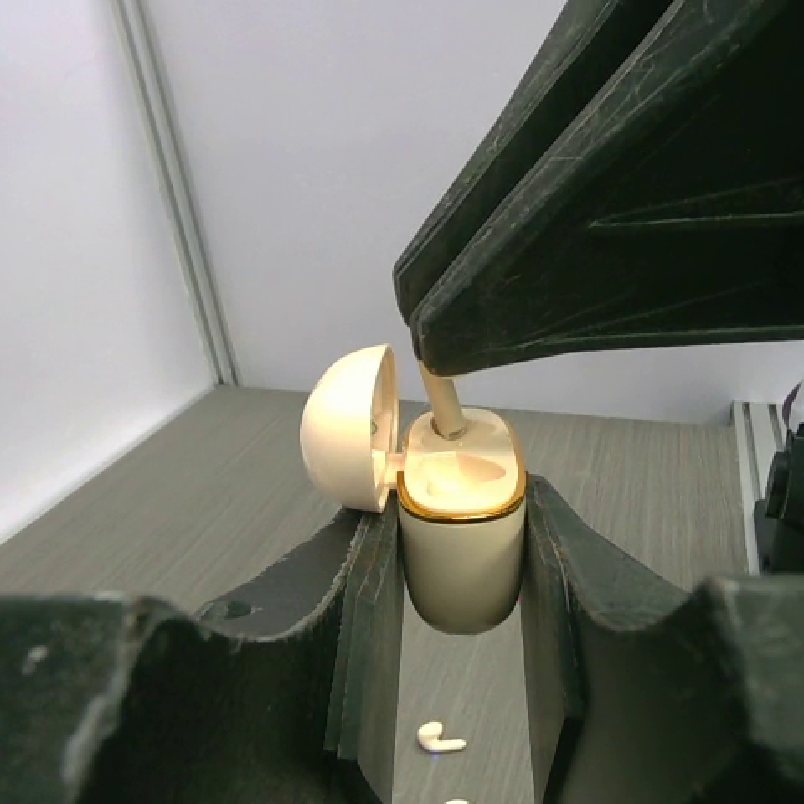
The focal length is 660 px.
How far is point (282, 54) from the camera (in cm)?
75.7
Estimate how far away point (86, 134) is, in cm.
74.4
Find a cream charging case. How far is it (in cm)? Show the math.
Location: (463, 486)
Edge pixels: (336, 362), (519, 587)
Span in the image = √((519 − 336)² + (587 − 362)²) = 290 px
Real span ≈ 5.1 cm
Distance from the camera = focal length × real span / span in the image = 660 × 5.1 / 290 = 11.6 cm
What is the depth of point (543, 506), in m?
0.117
